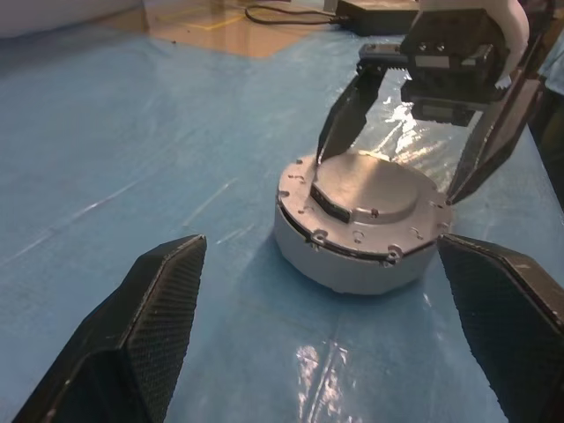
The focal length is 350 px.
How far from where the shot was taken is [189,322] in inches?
3.48

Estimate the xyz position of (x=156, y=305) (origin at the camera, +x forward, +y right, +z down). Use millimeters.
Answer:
(68, -25, 18)

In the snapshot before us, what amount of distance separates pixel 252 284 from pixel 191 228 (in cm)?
5.9

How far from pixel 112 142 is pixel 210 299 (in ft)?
0.636

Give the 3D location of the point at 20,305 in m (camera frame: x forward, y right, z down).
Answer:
(0.174, -0.134, 0.047)

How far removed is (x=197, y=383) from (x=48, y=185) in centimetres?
19.2

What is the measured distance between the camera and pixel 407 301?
194 mm

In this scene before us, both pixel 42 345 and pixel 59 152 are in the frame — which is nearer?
pixel 42 345

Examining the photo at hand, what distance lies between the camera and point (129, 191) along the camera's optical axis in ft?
0.818

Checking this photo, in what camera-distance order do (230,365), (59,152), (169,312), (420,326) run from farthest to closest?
(59,152), (420,326), (230,365), (169,312)

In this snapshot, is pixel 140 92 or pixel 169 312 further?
pixel 140 92

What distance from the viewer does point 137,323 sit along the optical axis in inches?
2.43

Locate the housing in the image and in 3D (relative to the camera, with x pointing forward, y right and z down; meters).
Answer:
[352, 263], at (0.165, 0.033, 0.024)

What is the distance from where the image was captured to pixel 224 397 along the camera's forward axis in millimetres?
148

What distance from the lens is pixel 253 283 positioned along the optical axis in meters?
0.195

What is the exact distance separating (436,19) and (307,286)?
0.160m

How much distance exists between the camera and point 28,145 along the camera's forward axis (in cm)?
28.9

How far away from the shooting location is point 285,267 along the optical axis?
206 mm
